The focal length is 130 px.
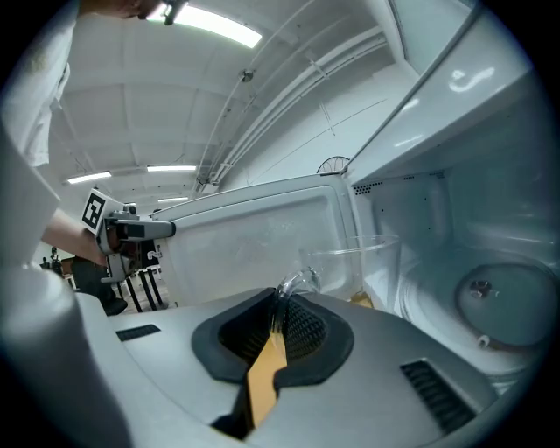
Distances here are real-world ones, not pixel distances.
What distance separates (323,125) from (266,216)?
2.25 m

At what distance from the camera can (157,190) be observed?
3.39m

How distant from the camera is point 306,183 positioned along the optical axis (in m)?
0.20

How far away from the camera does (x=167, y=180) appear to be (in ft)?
10.89

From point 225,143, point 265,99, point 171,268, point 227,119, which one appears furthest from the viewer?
point 225,143

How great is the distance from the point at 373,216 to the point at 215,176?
14.428ft

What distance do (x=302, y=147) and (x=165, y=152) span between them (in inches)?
137.15

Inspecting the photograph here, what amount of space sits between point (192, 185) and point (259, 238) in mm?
5057

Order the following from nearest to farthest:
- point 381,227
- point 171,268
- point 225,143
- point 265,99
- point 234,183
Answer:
point 171,268
point 381,227
point 265,99
point 225,143
point 234,183

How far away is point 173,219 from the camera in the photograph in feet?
0.59

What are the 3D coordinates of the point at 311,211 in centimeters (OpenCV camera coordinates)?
(5.5, -1.4, 20.8)

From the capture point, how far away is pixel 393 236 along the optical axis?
0.683 feet

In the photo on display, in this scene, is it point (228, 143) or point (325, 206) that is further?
point (228, 143)

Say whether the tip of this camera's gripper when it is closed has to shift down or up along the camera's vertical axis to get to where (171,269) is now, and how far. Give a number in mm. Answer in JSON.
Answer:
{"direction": "down", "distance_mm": 27}

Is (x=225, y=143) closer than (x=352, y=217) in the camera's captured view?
No

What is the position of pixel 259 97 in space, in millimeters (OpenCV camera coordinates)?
(-335, -2393, 2020)

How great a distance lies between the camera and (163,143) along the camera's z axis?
2.37m

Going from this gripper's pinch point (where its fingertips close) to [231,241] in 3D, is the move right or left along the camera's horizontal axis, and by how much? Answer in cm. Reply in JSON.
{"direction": "left", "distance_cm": 6.2}

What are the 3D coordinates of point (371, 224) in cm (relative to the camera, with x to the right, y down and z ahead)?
(16.9, 0.7, 20.8)

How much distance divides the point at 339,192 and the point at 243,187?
0.16 metres

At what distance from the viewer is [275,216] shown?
0.20 m

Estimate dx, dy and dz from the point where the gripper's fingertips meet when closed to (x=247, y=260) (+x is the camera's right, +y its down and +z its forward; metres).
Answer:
(-0.039, 0.009, 0.090)

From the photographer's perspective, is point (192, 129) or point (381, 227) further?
point (192, 129)

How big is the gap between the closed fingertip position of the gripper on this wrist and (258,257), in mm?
95

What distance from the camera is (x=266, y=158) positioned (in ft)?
9.38

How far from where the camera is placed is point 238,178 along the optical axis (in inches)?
158.09

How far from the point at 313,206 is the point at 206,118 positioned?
3.40m
